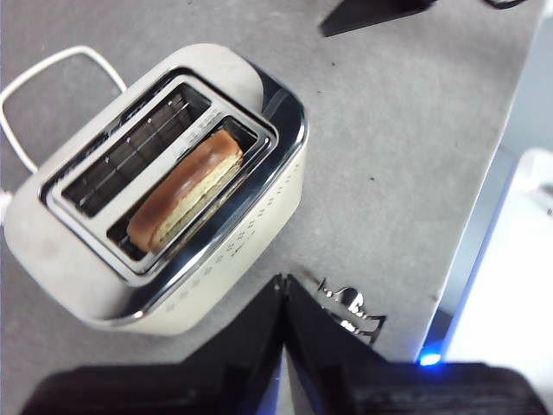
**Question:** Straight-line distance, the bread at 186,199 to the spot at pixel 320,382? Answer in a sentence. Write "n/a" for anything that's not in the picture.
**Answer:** The distance is about 23 centimeters.

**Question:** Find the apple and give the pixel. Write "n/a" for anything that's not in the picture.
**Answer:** n/a

